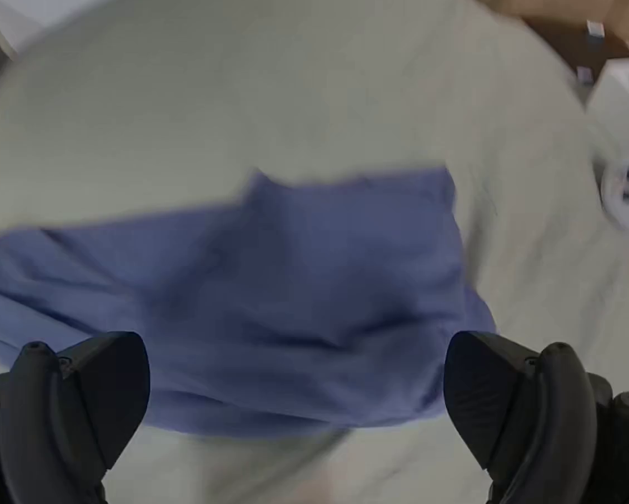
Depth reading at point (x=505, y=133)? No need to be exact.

25 cm

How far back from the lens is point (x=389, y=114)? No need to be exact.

27 cm

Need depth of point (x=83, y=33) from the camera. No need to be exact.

49 cm

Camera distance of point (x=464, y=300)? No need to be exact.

20 cm

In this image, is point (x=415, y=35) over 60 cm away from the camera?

No

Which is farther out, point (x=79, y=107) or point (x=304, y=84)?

Point (x=79, y=107)

